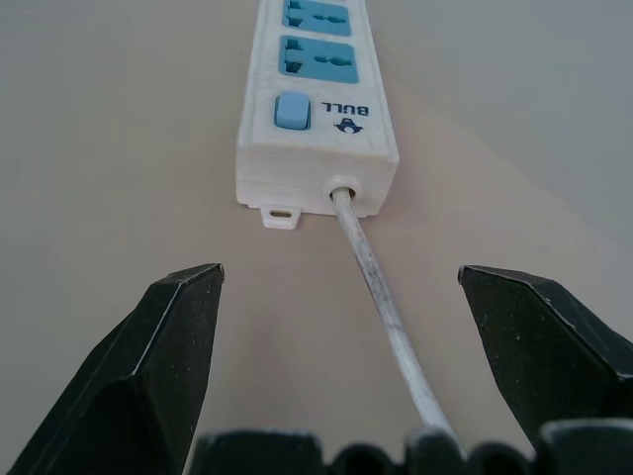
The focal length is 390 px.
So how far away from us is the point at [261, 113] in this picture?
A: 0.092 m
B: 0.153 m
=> B
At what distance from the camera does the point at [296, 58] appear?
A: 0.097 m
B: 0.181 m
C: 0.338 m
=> B
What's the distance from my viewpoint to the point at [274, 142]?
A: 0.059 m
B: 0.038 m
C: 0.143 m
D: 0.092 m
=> C
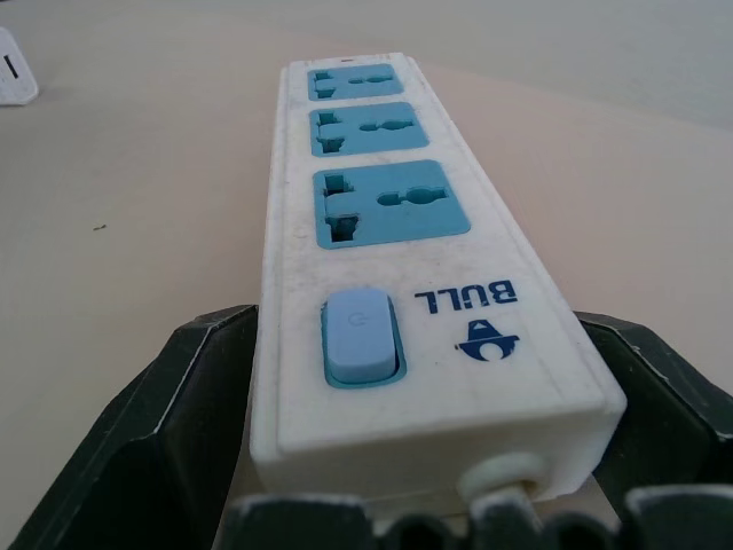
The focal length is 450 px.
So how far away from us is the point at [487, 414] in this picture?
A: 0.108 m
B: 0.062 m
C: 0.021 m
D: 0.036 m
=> B
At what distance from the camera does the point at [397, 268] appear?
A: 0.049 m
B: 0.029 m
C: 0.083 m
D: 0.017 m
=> C
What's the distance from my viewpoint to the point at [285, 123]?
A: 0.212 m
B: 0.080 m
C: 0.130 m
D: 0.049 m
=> C
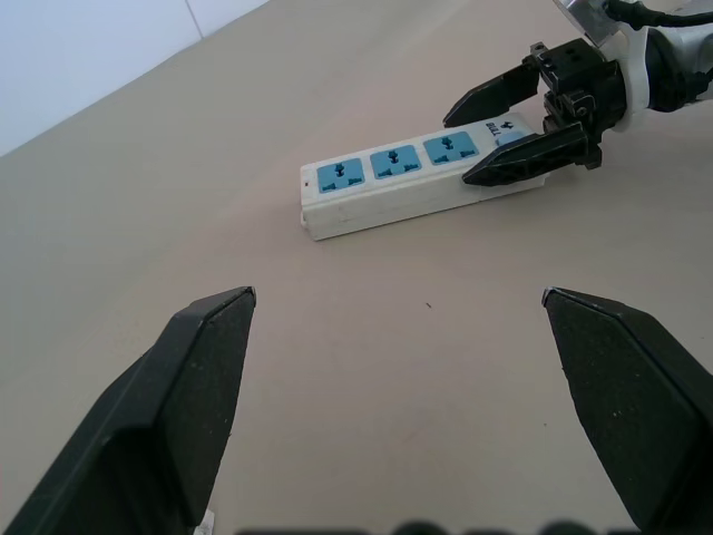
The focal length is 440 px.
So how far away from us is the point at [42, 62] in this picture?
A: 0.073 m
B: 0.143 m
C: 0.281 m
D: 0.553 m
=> D
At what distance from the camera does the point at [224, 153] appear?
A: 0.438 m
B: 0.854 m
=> A
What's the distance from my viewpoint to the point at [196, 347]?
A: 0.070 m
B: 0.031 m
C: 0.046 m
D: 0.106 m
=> A
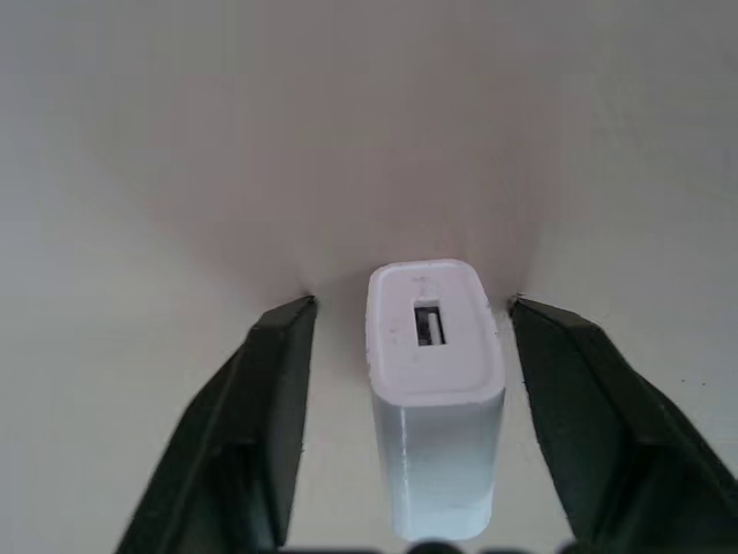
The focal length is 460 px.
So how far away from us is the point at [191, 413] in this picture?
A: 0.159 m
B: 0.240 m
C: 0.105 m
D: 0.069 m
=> D
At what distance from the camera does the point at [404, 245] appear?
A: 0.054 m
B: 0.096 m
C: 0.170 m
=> B
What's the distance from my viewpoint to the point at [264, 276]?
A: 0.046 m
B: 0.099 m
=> B
